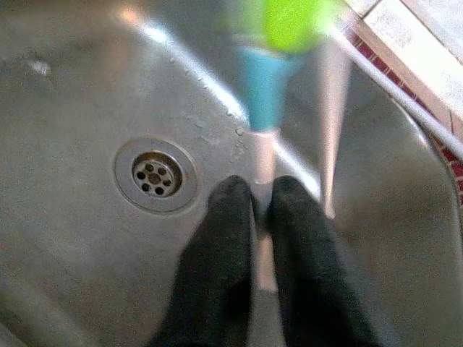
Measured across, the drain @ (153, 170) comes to 3.1 inches.
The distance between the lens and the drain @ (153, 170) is 11.1 inches.
